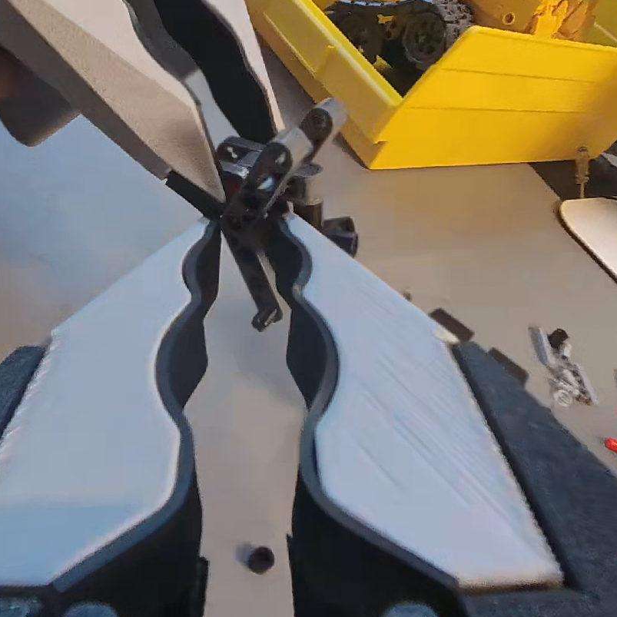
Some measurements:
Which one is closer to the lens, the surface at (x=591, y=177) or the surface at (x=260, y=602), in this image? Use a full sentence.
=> In the depth comparison of the surface at (x=591, y=177) and the surface at (x=260, y=602), the closer one is the surface at (x=260, y=602).
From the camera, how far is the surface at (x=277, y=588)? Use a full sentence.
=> The image puts the surface at (x=277, y=588) at a depth of 7.7 inches.
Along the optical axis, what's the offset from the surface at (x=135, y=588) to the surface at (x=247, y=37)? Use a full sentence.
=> With the surface at (x=135, y=588) set to zero depth, the surface at (x=247, y=37) sits at 3.4 inches.
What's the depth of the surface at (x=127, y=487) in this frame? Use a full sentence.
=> The camera is separated from the surface at (x=127, y=487) by 2.8 inches.
